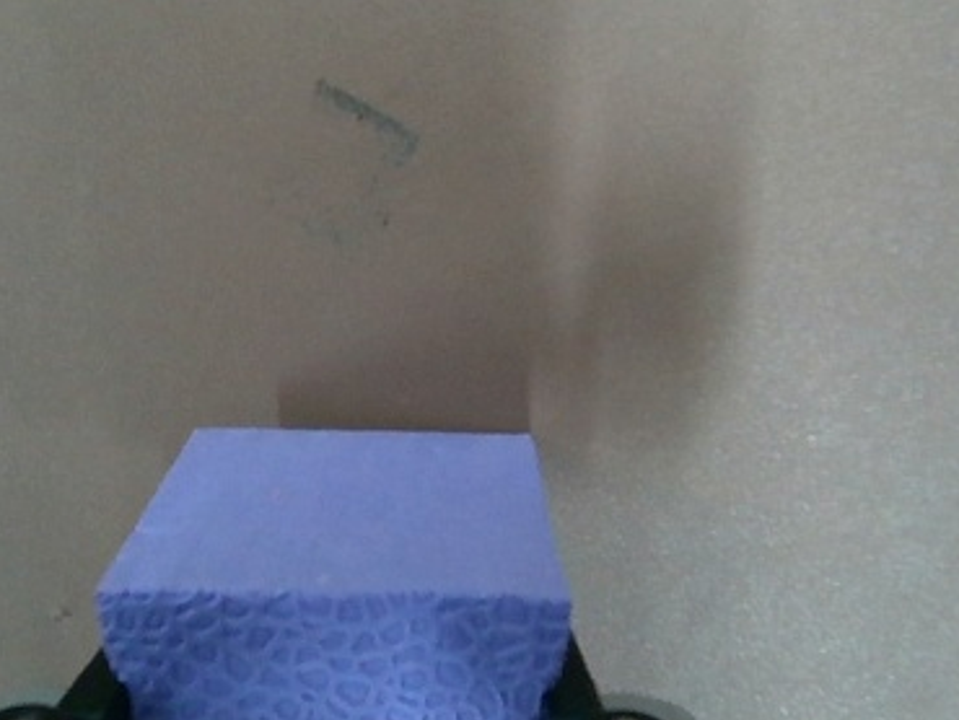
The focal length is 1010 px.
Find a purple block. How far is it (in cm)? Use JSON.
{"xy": [338, 609], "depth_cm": 12.4}
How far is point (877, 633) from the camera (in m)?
0.173
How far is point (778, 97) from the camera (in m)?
0.157
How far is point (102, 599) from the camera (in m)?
0.125
